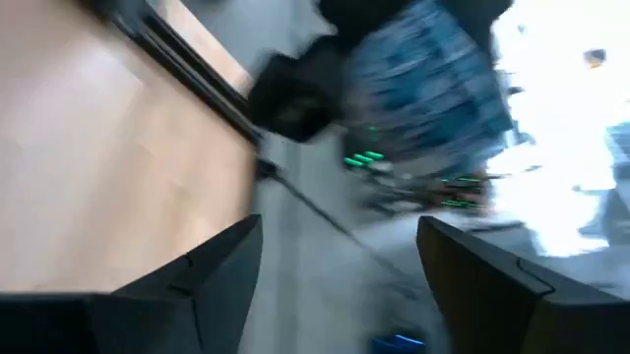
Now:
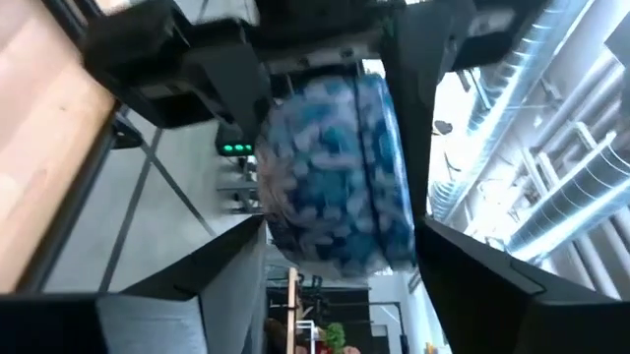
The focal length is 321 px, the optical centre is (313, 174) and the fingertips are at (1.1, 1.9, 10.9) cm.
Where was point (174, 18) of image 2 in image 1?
[284, 62]
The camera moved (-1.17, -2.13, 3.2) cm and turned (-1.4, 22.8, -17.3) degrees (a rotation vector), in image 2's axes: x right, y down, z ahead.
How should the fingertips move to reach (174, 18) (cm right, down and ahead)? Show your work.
Same point in image 1: (284, 62)
Lens distortion: small, but the parallax is too slight for a reliable depth
Depth by eye ≈ 12.3 cm
Right of the camera = (x - centre x) * depth / focal length = (174 - 313) * 12.3 / 321 = -5.3 cm
Down from the camera = (y - centre y) * depth / focal length = (18 - 174) * 12.3 / 321 = -6.0 cm
From the fingertips = (right, down, depth) - fingertips = (-5.3, -6.0, 12.3) - (1.1, 1.9, 10.9) = (-6.4, -7.9, 1.4) cm
Would the fingertips close on that exact spot? no
